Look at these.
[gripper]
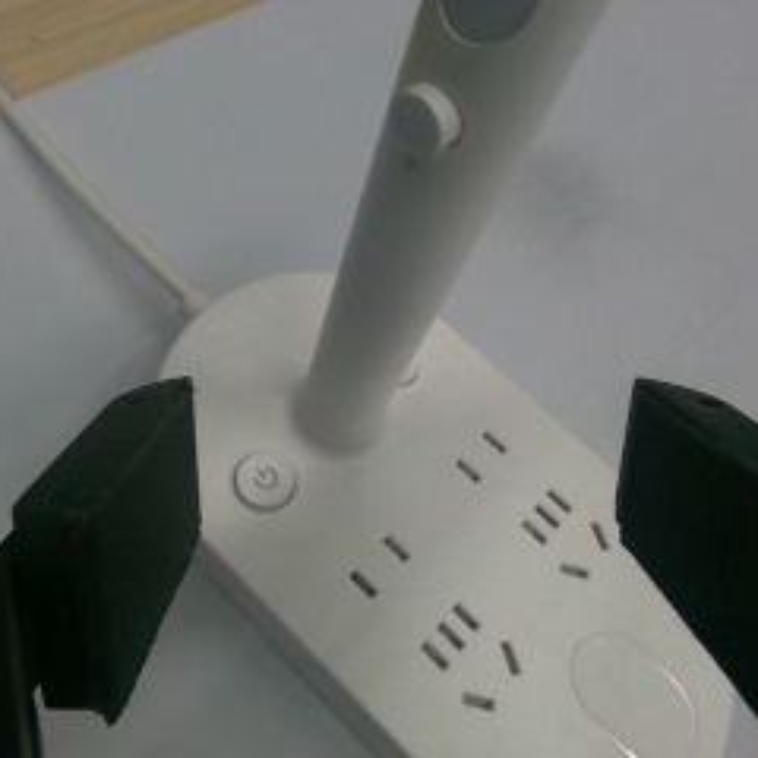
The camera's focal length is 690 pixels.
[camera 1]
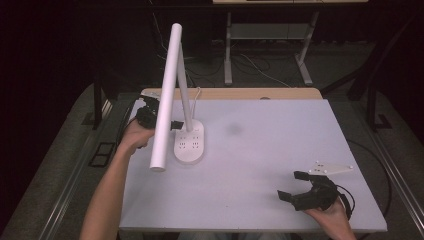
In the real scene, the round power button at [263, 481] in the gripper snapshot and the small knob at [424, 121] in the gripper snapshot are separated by 11 cm, point to point.
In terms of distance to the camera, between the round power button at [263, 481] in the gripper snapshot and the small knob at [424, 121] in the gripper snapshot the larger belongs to the round power button.
